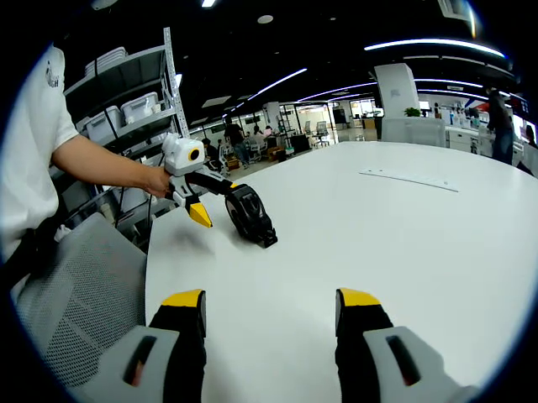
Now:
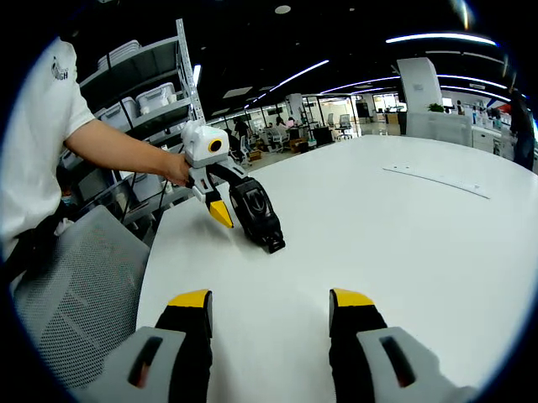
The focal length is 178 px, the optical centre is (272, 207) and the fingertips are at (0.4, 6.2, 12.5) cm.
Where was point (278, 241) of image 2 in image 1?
[271, 237]
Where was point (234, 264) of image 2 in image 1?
[231, 263]
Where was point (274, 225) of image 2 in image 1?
[267, 224]
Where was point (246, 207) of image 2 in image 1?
[243, 210]
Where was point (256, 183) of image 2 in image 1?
[250, 188]
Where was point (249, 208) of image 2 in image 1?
[245, 210]
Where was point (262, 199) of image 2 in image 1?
[257, 202]
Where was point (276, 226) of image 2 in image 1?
[268, 225]
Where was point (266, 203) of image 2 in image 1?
[259, 205]
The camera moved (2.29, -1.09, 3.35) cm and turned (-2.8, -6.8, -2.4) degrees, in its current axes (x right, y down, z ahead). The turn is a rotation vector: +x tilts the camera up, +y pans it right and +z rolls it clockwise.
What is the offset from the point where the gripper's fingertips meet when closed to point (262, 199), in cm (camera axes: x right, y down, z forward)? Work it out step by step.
Same point in image 1: (257, 202)
Lens distortion: small
Without the rotation = (257, 202) rotated by (2.8, 6.8, 2.4) degrees = (279, 193)
Shift in x = 279 − 262 = 17 px
Pixels from centre = 279 − 272 = 7 px
Depth = (focal length × move right − pixels from centre × move ahead) ÷ shift = (178 × 2.29 − 7 × 3.35) ÷ 17 = (407.62 − 23.45) ÷ 17 = 384.17 ÷ 17 = 22.6 cm
Right of the camera = (x − centre x) × depth ÷ focal length = (262 − 272) × 22.6 ÷ 178 = -1.3 cm
Down from the camera = (y − centre y) × depth ÷ focal length = (199 − 207) × 22.6 ÷ 178 = -1.0 cm
From the fingertips = (right, down, depth) − fingertips = (-1.3, -1.0, 22.6) − (0.4, 6.2, 12.5) = (-1.7, -7.2, 10.1) cm
Between the fingers? no
